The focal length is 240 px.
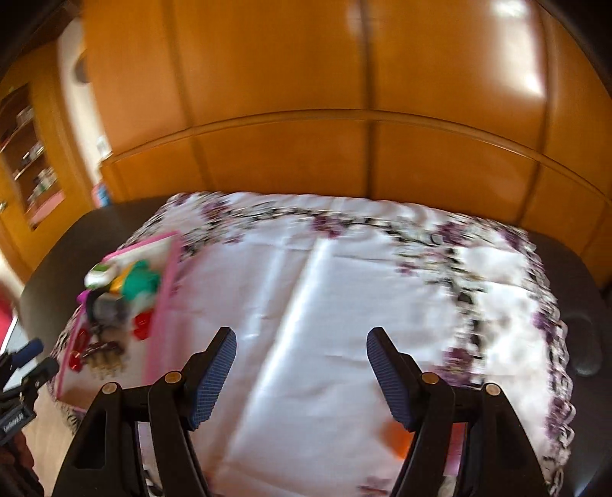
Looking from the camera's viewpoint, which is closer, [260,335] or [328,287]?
[260,335]

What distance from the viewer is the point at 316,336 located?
0.24 meters

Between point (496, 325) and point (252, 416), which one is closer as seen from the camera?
point (252, 416)

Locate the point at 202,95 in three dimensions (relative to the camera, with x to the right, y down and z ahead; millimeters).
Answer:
(-206, -360, 364)

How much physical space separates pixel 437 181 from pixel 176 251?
490 mm

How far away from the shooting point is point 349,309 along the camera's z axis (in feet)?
0.86

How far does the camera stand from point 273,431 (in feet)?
0.57

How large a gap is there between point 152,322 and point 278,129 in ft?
1.30

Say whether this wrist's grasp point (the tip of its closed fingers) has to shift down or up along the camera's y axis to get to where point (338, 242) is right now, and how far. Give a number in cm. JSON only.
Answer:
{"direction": "up", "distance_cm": 7.2}

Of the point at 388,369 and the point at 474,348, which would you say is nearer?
the point at 388,369

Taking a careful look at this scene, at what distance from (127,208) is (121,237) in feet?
0.63

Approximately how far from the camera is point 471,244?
308mm

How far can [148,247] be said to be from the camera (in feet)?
1.17

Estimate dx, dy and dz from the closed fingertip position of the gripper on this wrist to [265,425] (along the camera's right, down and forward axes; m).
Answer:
(-0.033, 0.108, 0.049)

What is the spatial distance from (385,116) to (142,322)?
493mm

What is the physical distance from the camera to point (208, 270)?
31.9 cm

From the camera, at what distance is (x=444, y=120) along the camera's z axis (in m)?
0.30

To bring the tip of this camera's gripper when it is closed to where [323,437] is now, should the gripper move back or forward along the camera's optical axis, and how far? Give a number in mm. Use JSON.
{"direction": "forward", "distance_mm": 38}

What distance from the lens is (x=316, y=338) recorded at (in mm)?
240

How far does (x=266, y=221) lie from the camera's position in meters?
0.39

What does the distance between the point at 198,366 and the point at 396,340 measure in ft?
0.69

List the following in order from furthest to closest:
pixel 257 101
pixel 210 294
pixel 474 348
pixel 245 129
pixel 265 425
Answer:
1. pixel 245 129
2. pixel 257 101
3. pixel 210 294
4. pixel 474 348
5. pixel 265 425

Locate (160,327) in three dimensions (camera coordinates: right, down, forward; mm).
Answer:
(-165, 70, 234)

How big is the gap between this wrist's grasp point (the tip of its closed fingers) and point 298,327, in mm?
125

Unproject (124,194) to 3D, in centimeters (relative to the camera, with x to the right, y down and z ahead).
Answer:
(-62.2, -25.7, 62.6)

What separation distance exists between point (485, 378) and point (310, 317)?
216 millimetres

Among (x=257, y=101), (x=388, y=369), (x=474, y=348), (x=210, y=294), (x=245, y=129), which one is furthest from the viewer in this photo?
(x=245, y=129)
